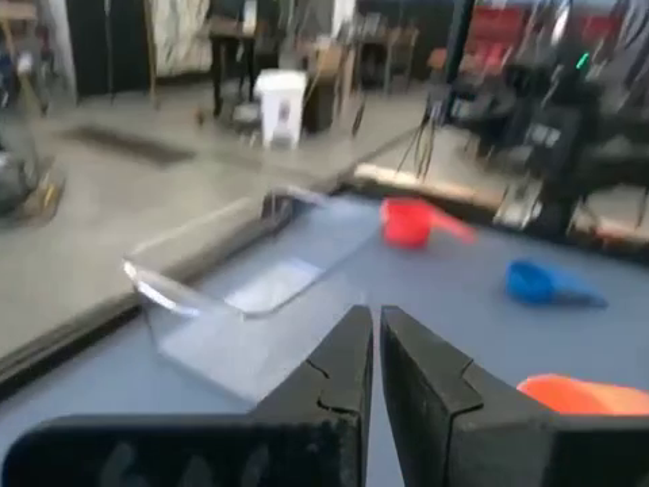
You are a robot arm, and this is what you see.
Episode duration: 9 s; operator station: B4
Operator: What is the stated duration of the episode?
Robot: The stated duration of the episode is 9 seconds.
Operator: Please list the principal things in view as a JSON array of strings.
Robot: ["dark gripper jaws", "clear container", "red scoop-like item", "blue scoop-like item", "orange item", "table", "white bucket", "tripod"]
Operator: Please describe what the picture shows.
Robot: The picture shows a blurred view past dark gripper jaws of a table holding a clear container and several brightly coloured scoop-like items, with a cluttered workshop-like room behind it.
Operator: distance camera the point at pixel (x=238, y=292)
Robot: 0.53 m.
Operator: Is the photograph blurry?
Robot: Yes, it is blurry.
